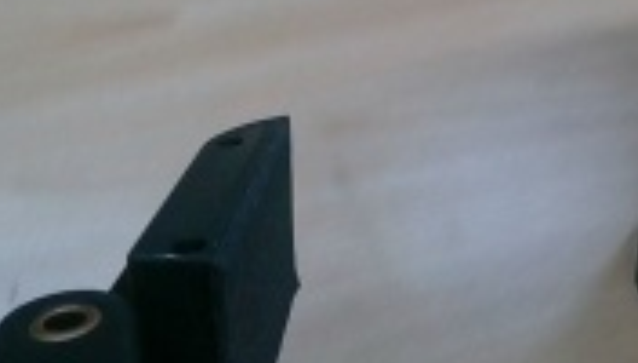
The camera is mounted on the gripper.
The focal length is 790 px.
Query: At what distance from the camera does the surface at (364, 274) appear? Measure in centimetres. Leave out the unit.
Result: 22.6
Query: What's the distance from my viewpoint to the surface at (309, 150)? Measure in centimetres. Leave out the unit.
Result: 24.4
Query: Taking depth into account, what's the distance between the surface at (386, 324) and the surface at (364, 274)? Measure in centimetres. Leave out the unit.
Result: 1.6
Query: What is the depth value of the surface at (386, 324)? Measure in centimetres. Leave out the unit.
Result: 22.0
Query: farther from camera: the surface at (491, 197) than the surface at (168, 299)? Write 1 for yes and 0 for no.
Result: 1
